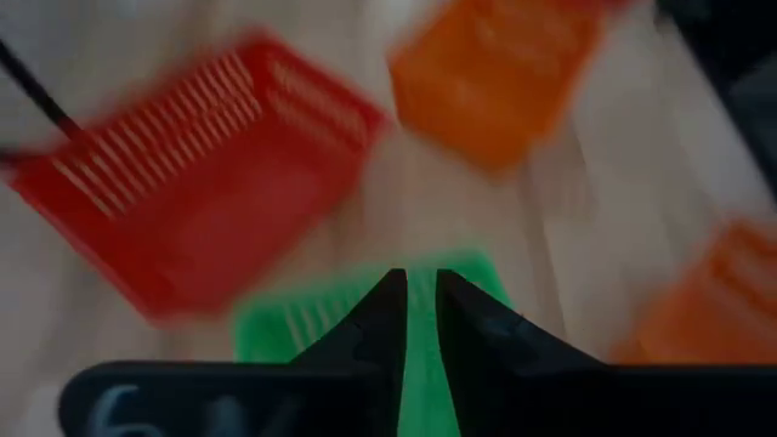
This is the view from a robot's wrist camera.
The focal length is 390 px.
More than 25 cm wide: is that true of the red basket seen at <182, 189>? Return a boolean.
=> false
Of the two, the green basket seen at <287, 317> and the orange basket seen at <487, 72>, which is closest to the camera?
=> In the depth comparison of the green basket seen at <287, 317> and the orange basket seen at <487, 72>, the closer one is the green basket.
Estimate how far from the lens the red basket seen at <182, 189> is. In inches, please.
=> The red basket seen at <182, 189> is at a depth of 9.4 in.
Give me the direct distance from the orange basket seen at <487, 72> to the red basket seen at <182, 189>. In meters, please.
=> The distance of the orange basket seen at <487, 72> from the red basket seen at <182, 189> is about 0.251 m.
